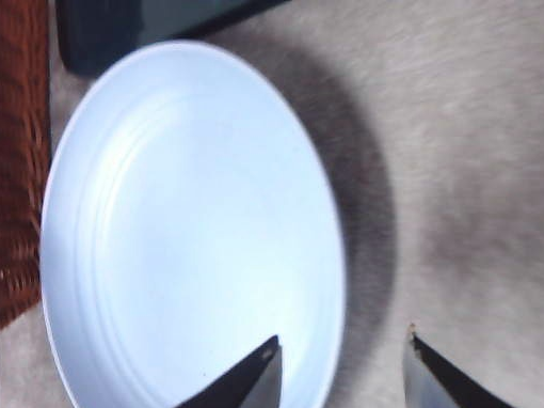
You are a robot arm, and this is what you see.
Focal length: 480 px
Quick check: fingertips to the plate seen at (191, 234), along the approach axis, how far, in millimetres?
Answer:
124
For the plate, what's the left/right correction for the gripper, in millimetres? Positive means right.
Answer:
-77
